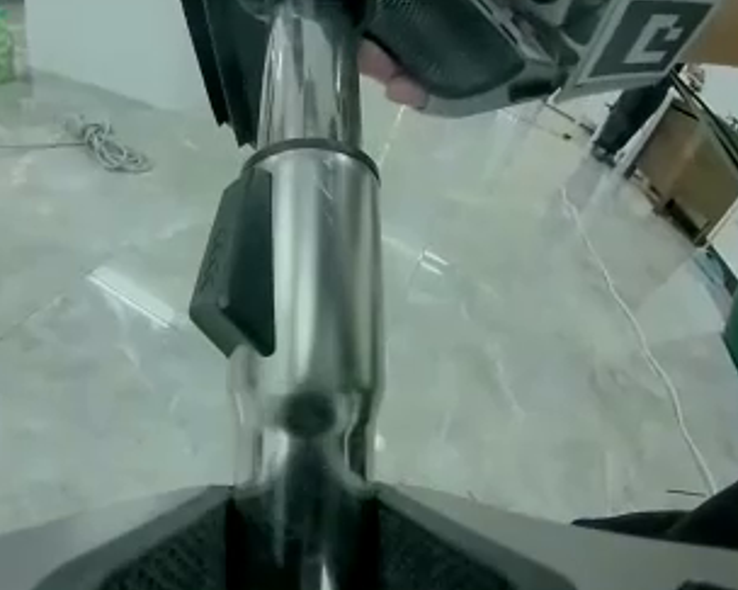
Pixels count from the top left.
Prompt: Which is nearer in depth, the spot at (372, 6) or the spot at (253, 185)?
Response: The spot at (253, 185).

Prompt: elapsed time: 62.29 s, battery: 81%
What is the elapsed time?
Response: The elapsed time is 62.29 s.

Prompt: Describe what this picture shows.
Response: A shiny metal tube with a black piece on its side is seen up close above a glossy pale floor, with cords lying on the floor and part of a hand near the top.

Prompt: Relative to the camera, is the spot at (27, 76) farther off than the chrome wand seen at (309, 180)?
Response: Yes.

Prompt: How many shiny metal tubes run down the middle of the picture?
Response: There is one shiny metal tube.

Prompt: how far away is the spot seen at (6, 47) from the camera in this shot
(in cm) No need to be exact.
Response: Roughly 64 centimetres.

